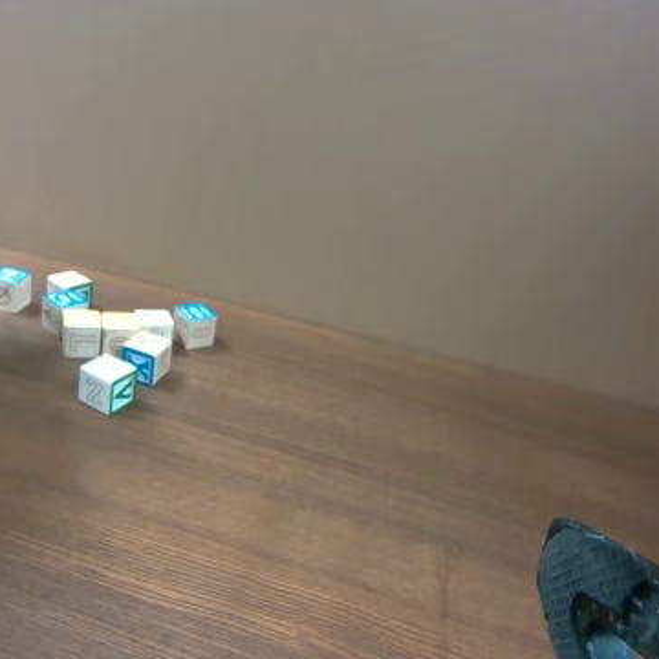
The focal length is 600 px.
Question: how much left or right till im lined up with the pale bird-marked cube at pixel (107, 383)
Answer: Maybe 106 mm left.

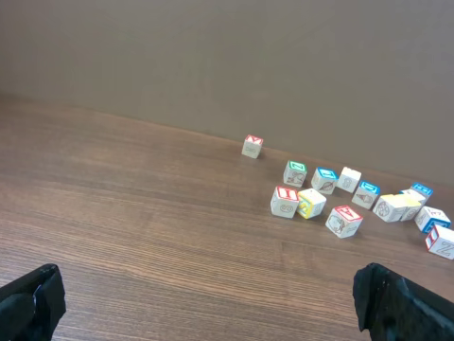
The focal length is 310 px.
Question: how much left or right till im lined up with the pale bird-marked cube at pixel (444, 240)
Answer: Maybe 308 mm right.

